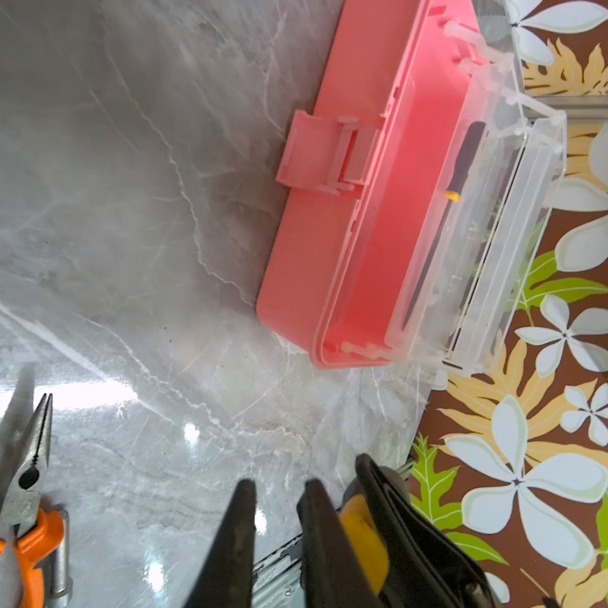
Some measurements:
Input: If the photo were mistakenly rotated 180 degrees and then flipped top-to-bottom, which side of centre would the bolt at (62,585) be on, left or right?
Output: Right
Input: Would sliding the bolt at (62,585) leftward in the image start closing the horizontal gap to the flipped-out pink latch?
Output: No
